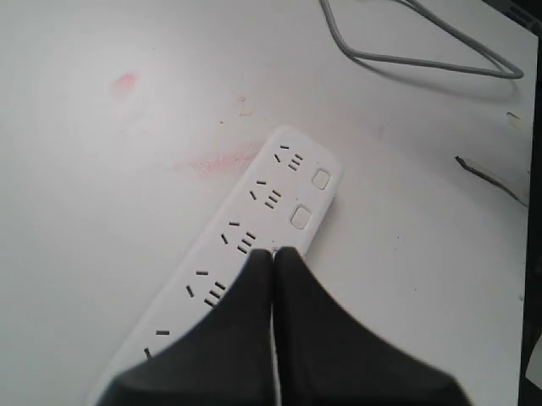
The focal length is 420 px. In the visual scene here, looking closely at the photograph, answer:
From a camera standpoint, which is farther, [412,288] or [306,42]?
[306,42]

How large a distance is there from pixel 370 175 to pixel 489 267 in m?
0.135

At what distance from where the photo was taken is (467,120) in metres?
0.473

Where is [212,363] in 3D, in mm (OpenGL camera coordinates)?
(-9, -27, -62)

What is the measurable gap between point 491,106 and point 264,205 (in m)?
0.353

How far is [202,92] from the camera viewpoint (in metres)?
0.367

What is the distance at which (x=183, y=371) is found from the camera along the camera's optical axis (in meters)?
0.059

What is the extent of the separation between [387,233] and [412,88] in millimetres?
192

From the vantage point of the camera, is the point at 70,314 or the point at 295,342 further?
the point at 70,314

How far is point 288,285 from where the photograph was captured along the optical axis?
93 millimetres

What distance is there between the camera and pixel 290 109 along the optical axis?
0.393 meters

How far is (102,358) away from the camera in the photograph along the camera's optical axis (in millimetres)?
251

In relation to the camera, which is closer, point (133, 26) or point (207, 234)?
point (207, 234)

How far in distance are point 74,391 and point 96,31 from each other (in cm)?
27.8

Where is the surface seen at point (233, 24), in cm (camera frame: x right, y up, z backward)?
(-3.6, 16.0, -41.9)

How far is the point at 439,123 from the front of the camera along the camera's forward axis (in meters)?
0.455

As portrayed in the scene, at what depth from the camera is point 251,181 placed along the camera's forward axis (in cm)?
30.2

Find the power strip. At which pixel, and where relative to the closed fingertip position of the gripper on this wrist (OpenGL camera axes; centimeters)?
[279, 199], offset (0.6, 2.1, -18.3)
